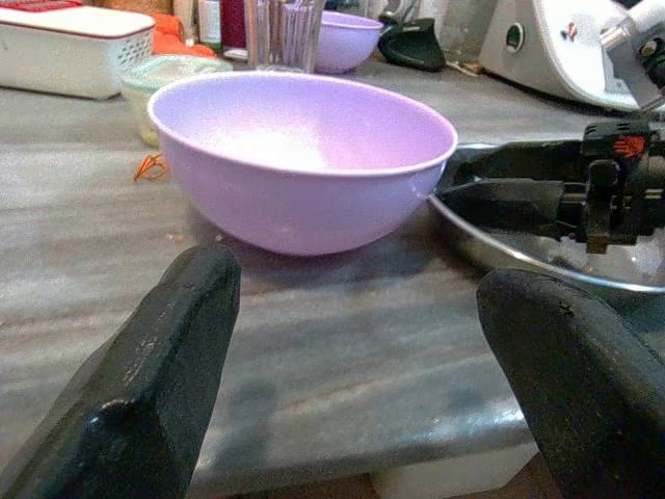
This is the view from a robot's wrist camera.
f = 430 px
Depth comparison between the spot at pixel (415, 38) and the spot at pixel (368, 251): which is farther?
spot at pixel (415, 38)

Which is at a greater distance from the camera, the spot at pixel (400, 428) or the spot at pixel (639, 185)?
spot at pixel (639, 185)

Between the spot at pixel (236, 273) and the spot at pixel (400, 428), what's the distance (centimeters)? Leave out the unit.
8.0

